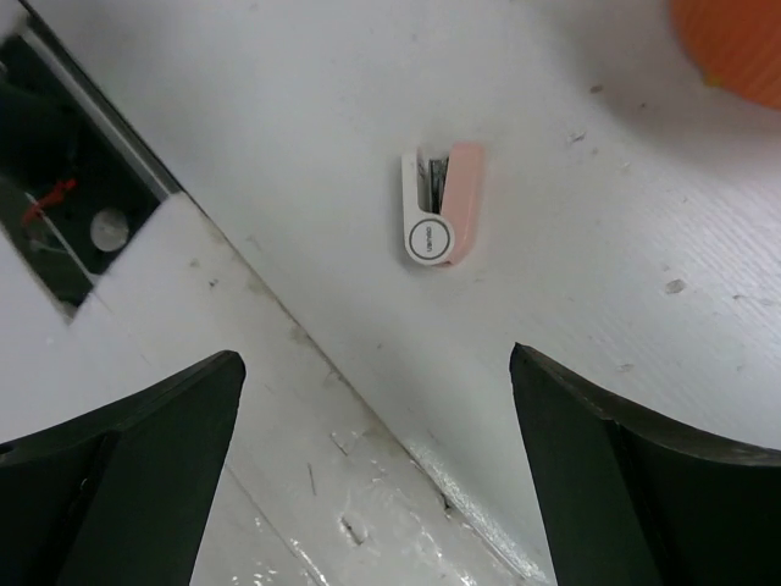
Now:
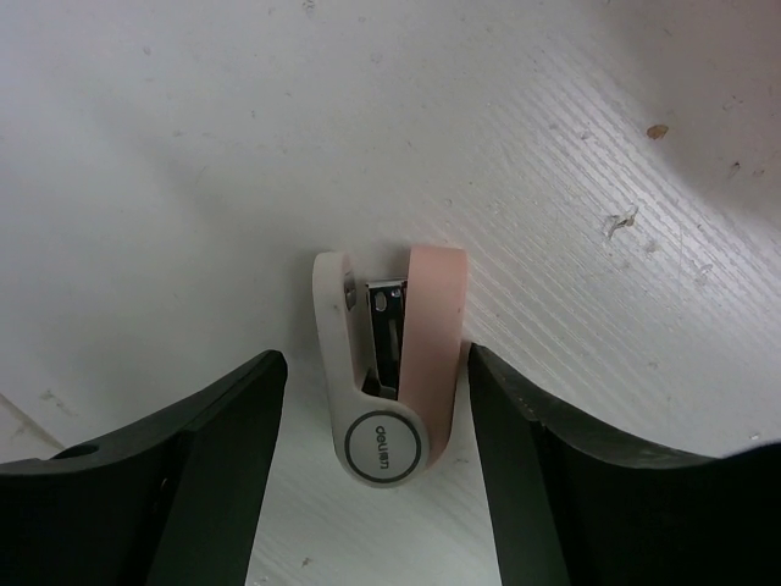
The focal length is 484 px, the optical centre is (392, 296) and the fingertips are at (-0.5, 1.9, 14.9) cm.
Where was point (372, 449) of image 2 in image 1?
[423, 240]
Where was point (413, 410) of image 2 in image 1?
[447, 221]
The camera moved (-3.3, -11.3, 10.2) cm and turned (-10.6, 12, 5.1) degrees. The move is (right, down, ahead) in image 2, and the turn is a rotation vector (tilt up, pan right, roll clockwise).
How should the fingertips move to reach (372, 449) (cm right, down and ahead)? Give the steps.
Same point in image 1: (423, 240)
Lens distortion: small
With the camera's turn undone = (423, 240) rotated by (10.6, -12, -5.1) degrees = (311, 147)
Disparity in y = 147 - 449 = -302 px
Pixels from centre = 147 - 296 = -149 px
Depth = (focal length * move down - pixels from centre * move ahead) / disparity = (484 * (-11.3) - (-149) * 10.2) / (-302) = (-5469.2 - (-1519.8)) / (-302) = -3949.4 / (-302) = 13.1 cm
Right of the camera = (x - centre x) * depth / focal length = (372 - 392) * 13.1 / 484 = -0.5 cm
Down from the camera = (y - centre y) * depth / focal length = (449 - 296) * 13.1 / 484 = 4.1 cm
Offset = (right, down, depth) - fingertips = (-0.5, 4.1, 13.1) - (-0.5, 1.9, 14.9) = (0.0, 2.2, -1.8) cm
Is that point where the fingertips would close? maybe
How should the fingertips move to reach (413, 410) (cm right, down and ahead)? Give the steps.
Same point in image 1: (447, 221)
Lens distortion: small
With the camera's turn undone = (447, 221) rotated by (10.6, -12, -5.1) degrees = (334, 125)
Disparity in y = 125 - 410 = -285 px
Pixels from centre = 125 - 296 = -171 px
Depth = (focal length * move down - pixels from centre * move ahead) / disparity = (484 * (-11.3) - (-171) * 10.2) / (-285) = (-5469.2 - (-1744.2)) / (-285) = -3725 / (-285) = 13.1 cm
Right of the camera = (x - centre x) * depth / focal length = (413 - 392) * 13.1 / 484 = 0.6 cm
Down from the camera = (y - centre y) * depth / focal length = (410 - 296) * 13.1 / 484 = 3.1 cm
Offset = (right, down, depth) - fingertips = (0.6, 3.1, 13.1) - (-0.5, 1.9, 14.9) = (1.1, 1.2, -1.8) cm
Is that point where the fingertips would close? yes
